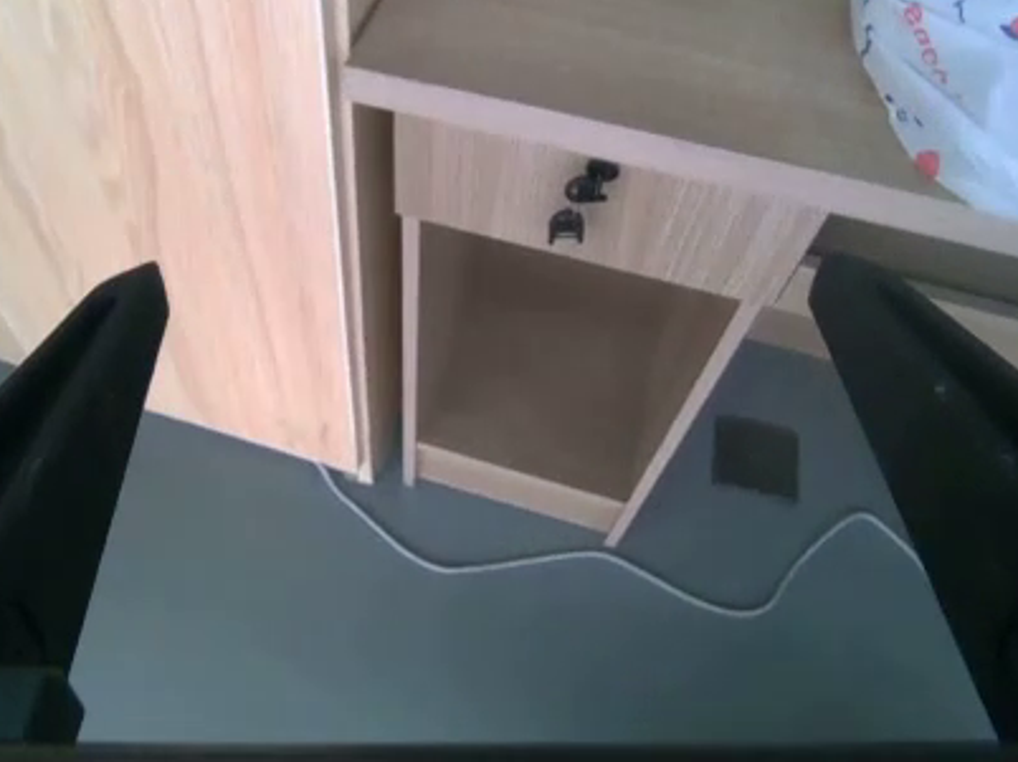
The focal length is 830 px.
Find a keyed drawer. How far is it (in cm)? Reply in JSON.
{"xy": [697, 234], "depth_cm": 56.6}
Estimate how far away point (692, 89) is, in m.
0.519
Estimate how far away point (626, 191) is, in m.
0.552
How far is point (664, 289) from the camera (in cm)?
112.5
